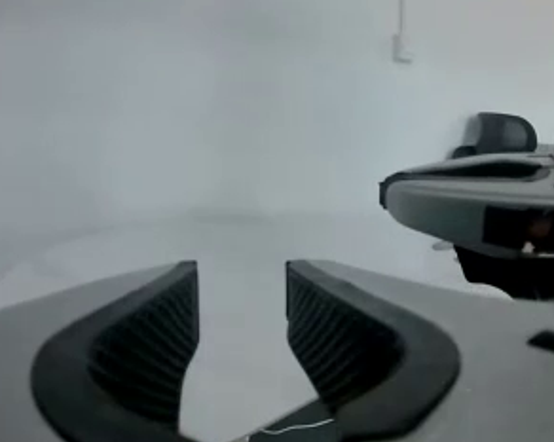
the white wall located at 110,63 distance to camera - 59 centimeters
farthest of pixel 391,171 and pixel 73,74 - Pixel 391,171
pixel 319,101 depth - 80 centimeters
